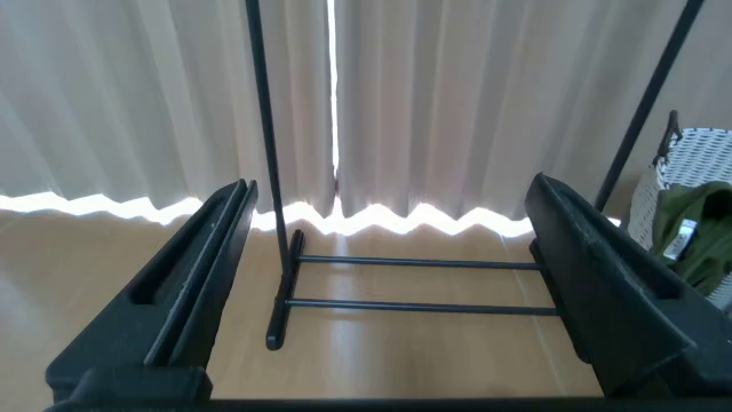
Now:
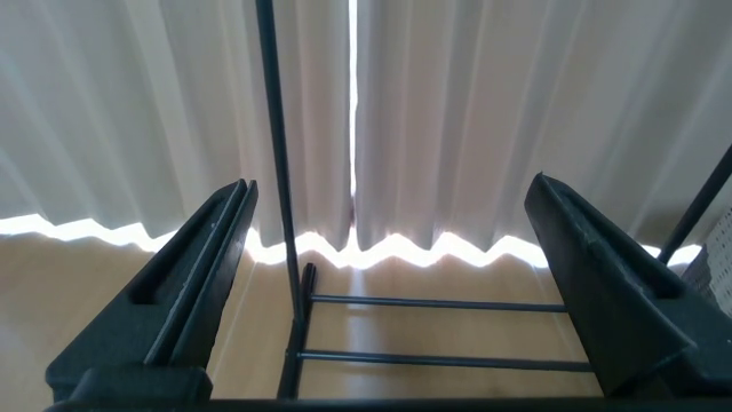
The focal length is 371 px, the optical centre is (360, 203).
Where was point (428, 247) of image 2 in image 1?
[405, 215]
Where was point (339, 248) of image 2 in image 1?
[324, 215]
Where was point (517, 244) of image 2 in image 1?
[487, 215]
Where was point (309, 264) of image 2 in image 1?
[297, 231]
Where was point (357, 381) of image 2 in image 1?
[339, 323]
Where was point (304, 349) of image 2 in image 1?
[292, 298]
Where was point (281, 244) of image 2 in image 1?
[272, 212]
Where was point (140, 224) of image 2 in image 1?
[146, 198]
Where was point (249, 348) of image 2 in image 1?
[245, 298]
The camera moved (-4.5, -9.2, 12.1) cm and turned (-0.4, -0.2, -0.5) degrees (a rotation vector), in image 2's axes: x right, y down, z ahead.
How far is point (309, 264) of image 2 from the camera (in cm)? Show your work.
Same point in image 1: (297, 231)
Lens distortion: small
With the camera's turn undone = (297, 231) rotated by (0.4, 0.2, 0.5) degrees = (298, 228)
Disparity in y = 228 − 264 = -36 px
Pixels from centre = 228 − 203 = 25 px
Depth = (focal length × move down − pixels from centre × move ahead) / disparity = (371 × (-9.2) − 25 × 12.1) / (-36) = (-3413.2 − 302.5) / (-36) = -3715.7 / (-36) = 103.2 cm
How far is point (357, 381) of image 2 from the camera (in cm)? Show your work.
Same point in image 1: (339, 323)
Lens distortion: small
With the camera's turn undone = (339, 323) rotated by (0.4, 0.2, 0.5) degrees = (339, 320)
Disparity in y = 320 − 381 = -61 px
Pixels from centre = 320 − 203 = 117 px
Depth = (focal length × move down − pixels from centre × move ahead) / disparity = (371 × (-9.2) − 117 × 12.1) / (-61) = (-3413.2 − 1415.7) / (-61) = -4828.9 / (-61) = 79.2 cm
